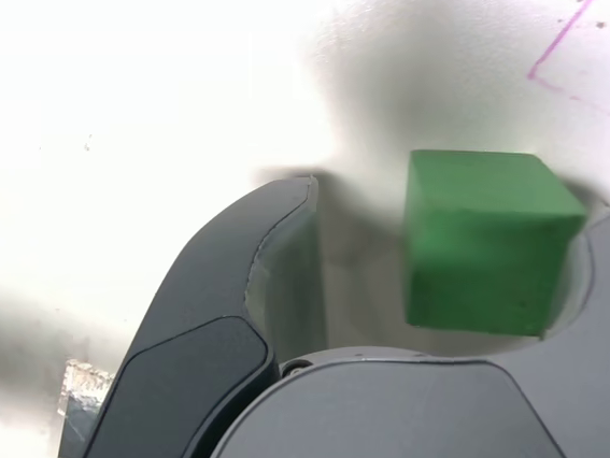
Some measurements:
Can you measure the surface at (367, 148) to the green cube at (495, 247), in meters? Tell me briefly. Answer: ~0.055 m
What's the camera's distance to the surface at (491, 26), in meters? Tell me briefly. Answer: Looks like 0.115 m.
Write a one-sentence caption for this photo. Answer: A green block sits on a white surface between the dark grey jaws of a gripper.
Is the green cube at (495, 247) more distant from the camera than 0.07 m? Answer: Yes
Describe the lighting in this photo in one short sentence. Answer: The light is bright, washing out the left side of the white surface, with soft shadows near the gripper.
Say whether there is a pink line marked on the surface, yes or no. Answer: Yes, near the top right corner.
